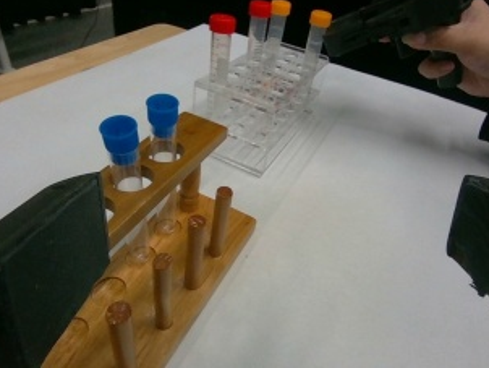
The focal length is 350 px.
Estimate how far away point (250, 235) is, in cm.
26.8
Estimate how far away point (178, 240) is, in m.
0.24
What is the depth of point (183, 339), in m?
0.21
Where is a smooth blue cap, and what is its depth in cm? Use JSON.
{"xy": [162, 102], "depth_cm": 18.0}
